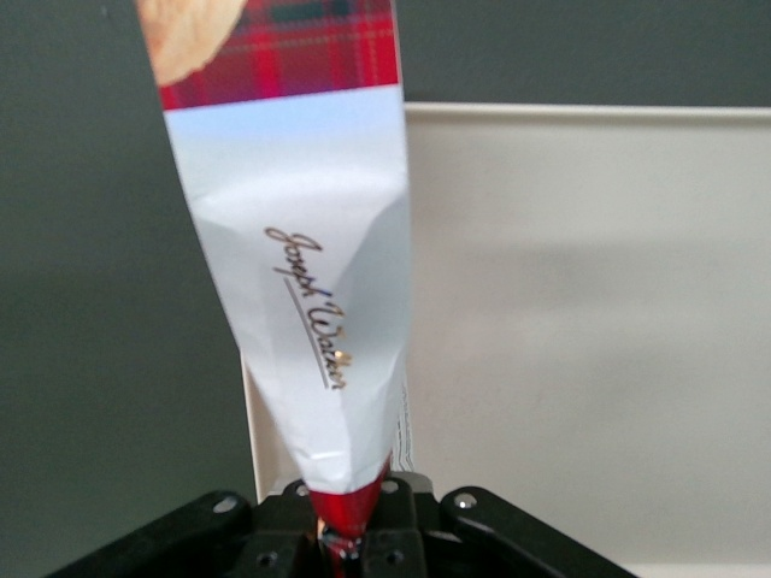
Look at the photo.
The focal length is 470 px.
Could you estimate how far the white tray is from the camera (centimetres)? 24.2
